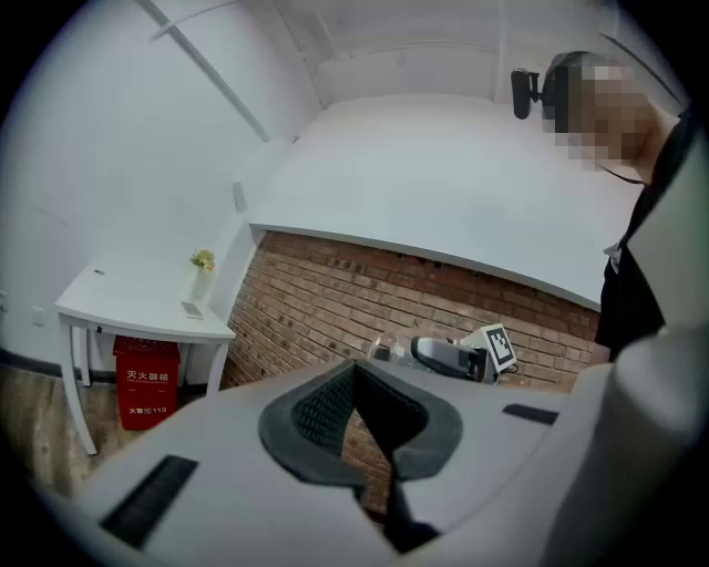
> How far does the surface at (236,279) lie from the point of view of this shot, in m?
1.093
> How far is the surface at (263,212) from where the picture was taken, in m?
1.035
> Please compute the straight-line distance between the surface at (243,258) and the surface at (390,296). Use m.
1.079
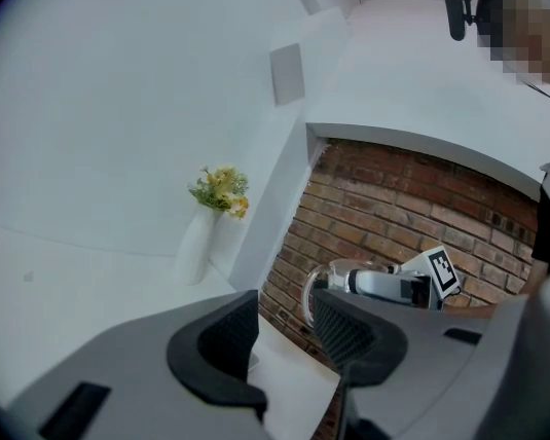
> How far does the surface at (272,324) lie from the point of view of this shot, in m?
0.587
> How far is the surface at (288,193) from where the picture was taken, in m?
0.602
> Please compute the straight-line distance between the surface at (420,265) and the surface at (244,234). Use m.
0.469
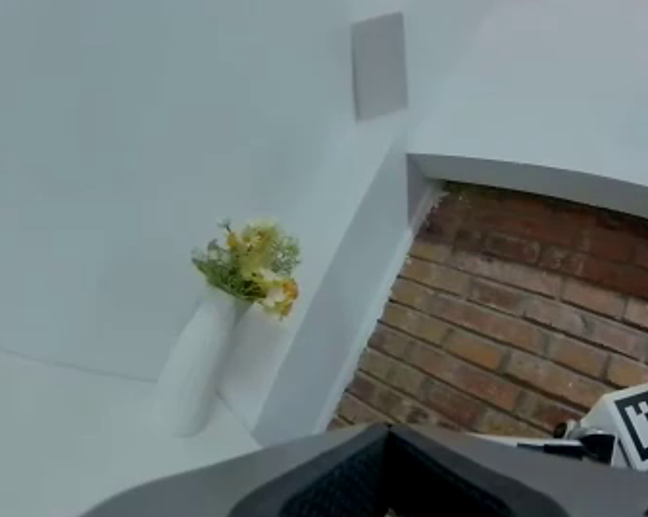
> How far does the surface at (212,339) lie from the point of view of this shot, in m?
0.406
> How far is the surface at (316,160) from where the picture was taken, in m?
0.638
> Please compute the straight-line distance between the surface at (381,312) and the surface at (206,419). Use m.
0.415
